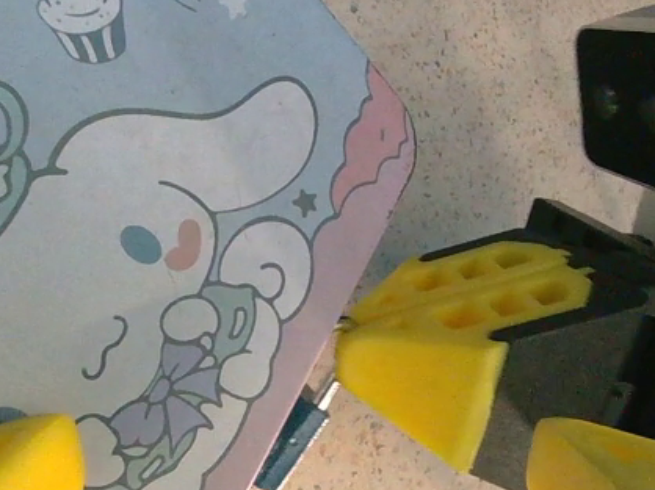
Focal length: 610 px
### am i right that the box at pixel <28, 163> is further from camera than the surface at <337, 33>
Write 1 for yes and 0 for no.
0

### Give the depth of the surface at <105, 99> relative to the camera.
It's 9.9cm away.

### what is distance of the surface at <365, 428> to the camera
23.9cm, roughly.

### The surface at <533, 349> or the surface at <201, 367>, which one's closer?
The surface at <201, 367> is nearer.

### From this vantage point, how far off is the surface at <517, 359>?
I'd estimate 13.8cm.

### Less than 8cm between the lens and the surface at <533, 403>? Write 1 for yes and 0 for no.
0

